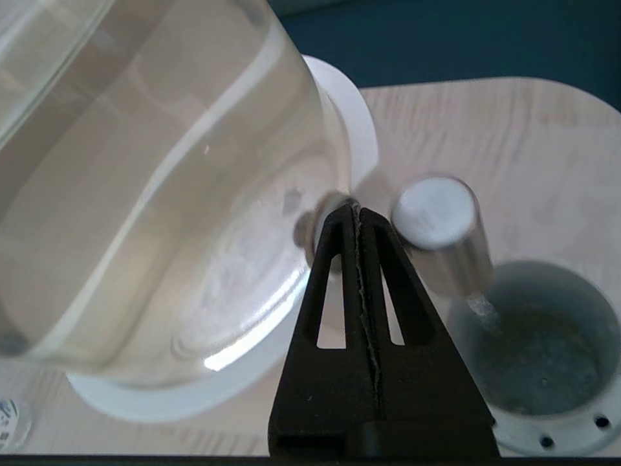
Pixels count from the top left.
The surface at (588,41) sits 78.6 centimetres from the camera.
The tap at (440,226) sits 11.6 centimetres from the camera.
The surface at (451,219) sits 11.5 centimetres from the camera.
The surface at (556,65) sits 79.7 centimetres from the camera.
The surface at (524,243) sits 36.5 centimetres from the camera.
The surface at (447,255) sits 11.8 centimetres from the camera.
